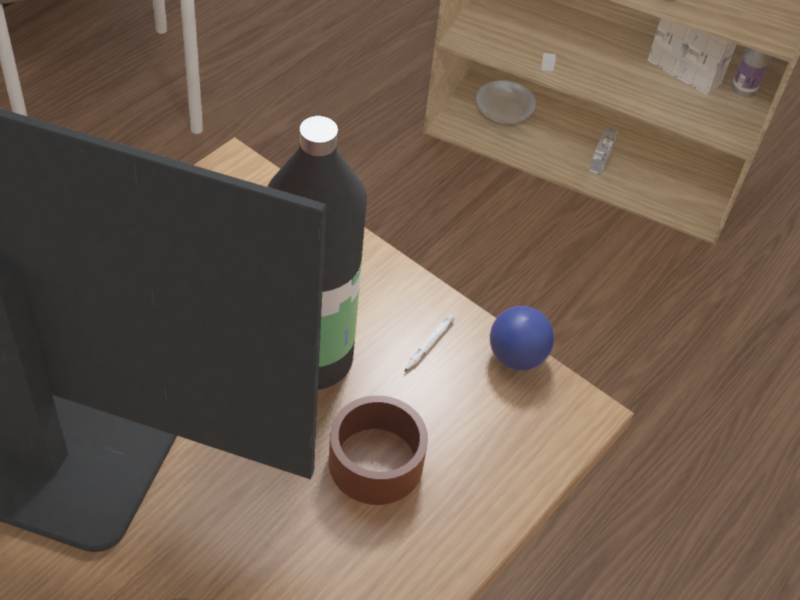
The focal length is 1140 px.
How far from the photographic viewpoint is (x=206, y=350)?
2.823ft

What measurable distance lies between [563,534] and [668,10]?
103.4 centimetres

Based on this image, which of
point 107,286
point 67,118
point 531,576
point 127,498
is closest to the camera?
point 107,286

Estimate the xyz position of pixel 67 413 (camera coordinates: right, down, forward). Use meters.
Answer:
(-0.317, 0.108, 1.089)

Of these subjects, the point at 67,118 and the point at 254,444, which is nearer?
the point at 254,444

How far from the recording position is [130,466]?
1059 mm

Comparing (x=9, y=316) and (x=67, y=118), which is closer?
(x=9, y=316)

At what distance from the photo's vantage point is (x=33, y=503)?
3.370 ft

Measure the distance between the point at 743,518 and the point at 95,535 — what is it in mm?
1464

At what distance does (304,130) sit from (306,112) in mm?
1851

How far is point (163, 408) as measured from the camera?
946 mm

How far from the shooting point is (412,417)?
1.073 m

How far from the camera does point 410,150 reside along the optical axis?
269.0cm

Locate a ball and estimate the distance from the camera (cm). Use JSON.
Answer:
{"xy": [521, 338], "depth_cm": 113.0}

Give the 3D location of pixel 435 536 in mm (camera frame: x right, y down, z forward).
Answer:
(33, 218, 1051)

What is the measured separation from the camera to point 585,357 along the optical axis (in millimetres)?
2347

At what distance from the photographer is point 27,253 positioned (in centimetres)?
83.9

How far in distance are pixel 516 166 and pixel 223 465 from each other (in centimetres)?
172.1
